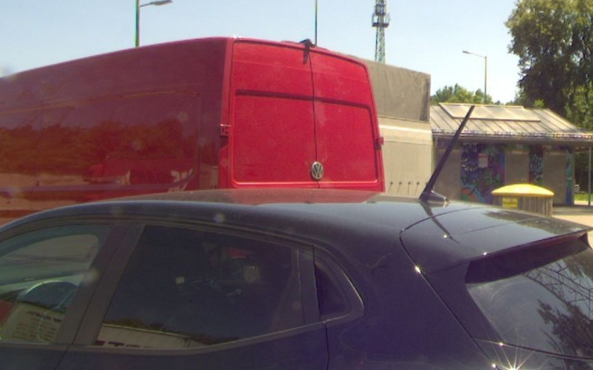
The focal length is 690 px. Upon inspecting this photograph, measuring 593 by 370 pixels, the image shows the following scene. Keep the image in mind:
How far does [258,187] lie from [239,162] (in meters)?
0.22

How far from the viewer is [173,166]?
5.43m

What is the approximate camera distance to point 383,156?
6262 mm

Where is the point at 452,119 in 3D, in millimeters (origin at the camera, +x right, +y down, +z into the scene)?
(6728, -2732, 29350)

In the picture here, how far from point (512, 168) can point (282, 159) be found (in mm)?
25156

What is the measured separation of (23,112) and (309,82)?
3.22m

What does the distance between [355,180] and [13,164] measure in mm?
3481

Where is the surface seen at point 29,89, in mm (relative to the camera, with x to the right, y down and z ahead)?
(-2498, -882, 7267)

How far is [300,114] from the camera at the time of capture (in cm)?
554

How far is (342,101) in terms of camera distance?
19.2 feet

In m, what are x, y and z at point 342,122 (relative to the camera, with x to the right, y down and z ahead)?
(0.39, -0.50, 5.83)

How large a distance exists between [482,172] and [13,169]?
23.8 meters

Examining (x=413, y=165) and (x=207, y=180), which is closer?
(x=207, y=180)

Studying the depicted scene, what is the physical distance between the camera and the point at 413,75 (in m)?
9.10

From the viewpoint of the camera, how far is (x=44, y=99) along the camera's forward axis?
700cm

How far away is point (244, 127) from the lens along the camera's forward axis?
520cm

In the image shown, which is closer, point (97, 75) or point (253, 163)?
point (253, 163)

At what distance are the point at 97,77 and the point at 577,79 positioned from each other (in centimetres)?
5996

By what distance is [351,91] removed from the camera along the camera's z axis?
5.95m

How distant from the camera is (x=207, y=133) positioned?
516cm

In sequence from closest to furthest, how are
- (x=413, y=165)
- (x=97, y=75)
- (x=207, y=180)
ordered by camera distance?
(x=207, y=180), (x=97, y=75), (x=413, y=165)

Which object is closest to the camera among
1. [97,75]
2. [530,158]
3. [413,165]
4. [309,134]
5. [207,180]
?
[207,180]

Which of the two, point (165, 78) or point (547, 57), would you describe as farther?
point (547, 57)
